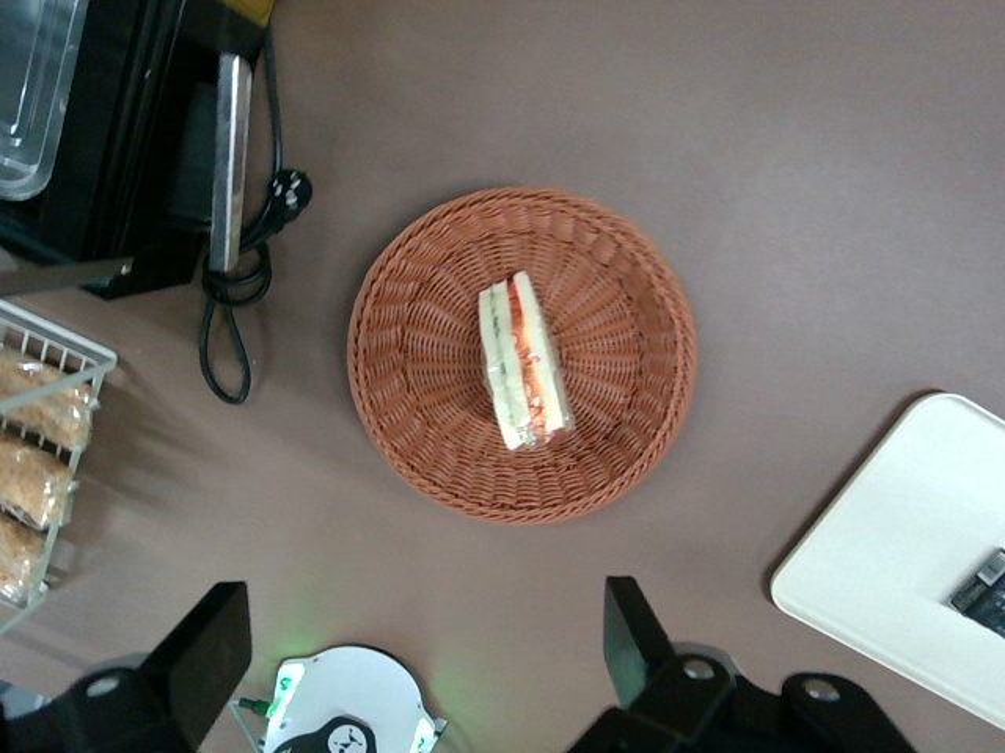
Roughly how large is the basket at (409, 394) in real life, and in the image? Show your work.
Actual size: about 29.2 cm
Edge pixels: (347, 355), (696, 355)
Size in pixels = 696 - 347 = 349 px
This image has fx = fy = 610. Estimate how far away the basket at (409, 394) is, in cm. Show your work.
Depth = focal length * actual size / size in pixels = 610 * 29.2 / 349 = 51.0 cm
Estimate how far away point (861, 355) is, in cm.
54.4
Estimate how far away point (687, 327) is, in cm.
48.9
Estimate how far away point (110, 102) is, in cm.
37.5
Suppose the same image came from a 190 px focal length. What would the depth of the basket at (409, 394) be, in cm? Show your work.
Depth = focal length * actual size / size in pixels = 190 * 29.2 / 349 = 15.9 cm
